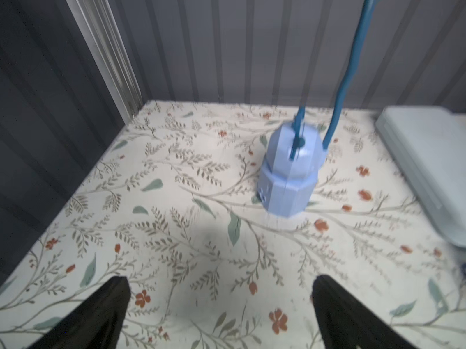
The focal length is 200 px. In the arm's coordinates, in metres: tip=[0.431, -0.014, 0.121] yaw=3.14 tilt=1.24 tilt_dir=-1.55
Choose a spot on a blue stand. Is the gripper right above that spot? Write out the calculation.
Blue stand: pixel (289, 168)
Spot straight below the gripper: (227, 325)
Offset right in the image ≈ 0.065 m
Offset up in the image ≈ 0.099 m
Image right, in the arm's axes = (cos(yaw), sin(yaw)) = (cos(3.14), sin(3.14)) = (-1.000, 0.002)
Image up, in the arm's axes = (-sin(yaw), cos(yaw)) = (-0.002, -1.000)
Move = offset right * image right + offset up * image up = 0.065 * (-1.000, 0.002) + 0.099 * (-0.002, -1.000) = (-0.065, -0.099) m
New position = tip + move = (0.431, -0.014) + (-0.065, -0.099) = (0.366, -0.113) m
Distance to move = sqrt((-0.065)^2 + (-0.099)^2) = 0.118 m
Lined up (within 0.02 m)? 0.118 >= 0.02, so no
